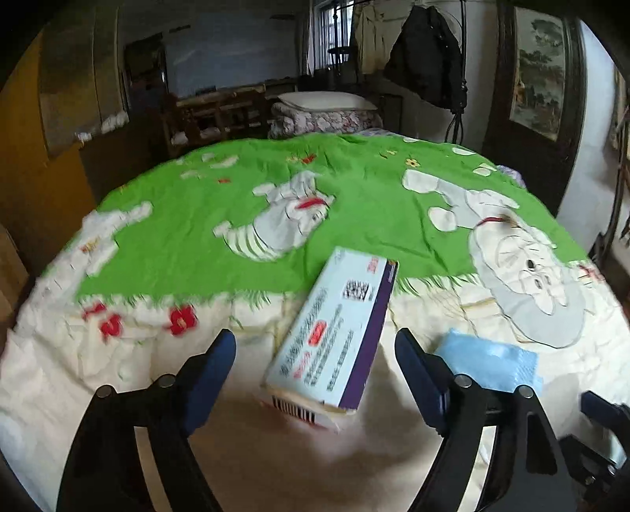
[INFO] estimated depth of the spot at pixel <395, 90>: 1627 mm
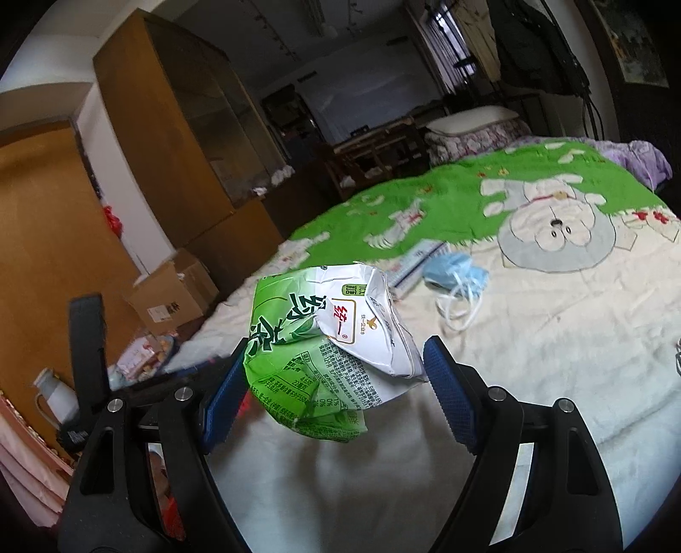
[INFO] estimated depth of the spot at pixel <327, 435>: 97 mm
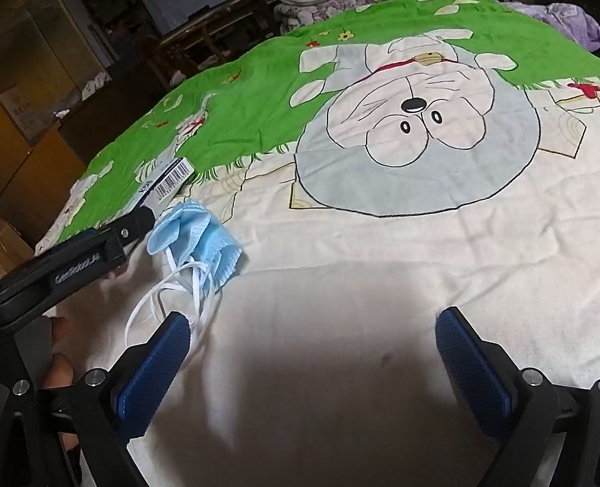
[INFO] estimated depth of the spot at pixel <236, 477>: 93 mm
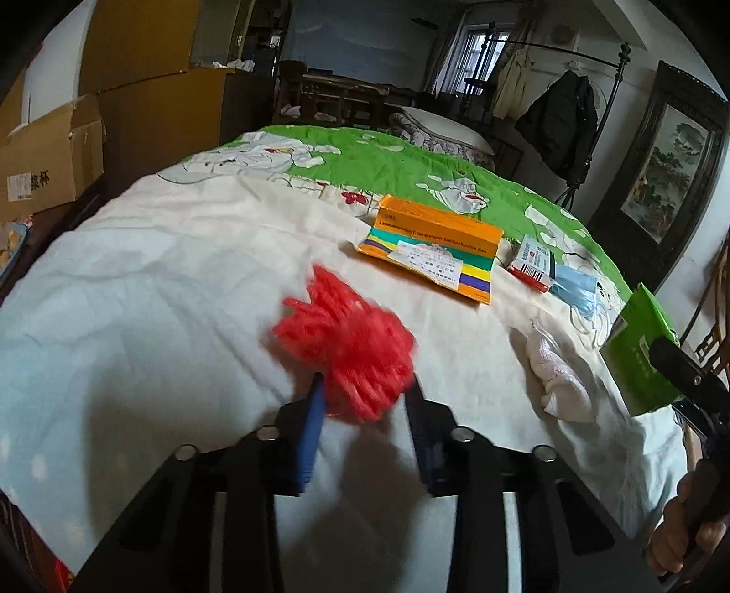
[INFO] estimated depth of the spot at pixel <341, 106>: 1351 mm
